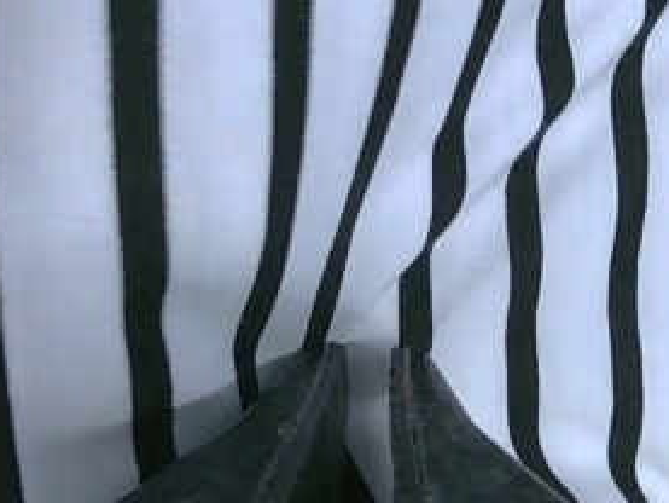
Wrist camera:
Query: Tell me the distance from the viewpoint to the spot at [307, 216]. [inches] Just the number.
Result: 5.5
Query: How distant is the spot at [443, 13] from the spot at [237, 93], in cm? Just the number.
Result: 3.5
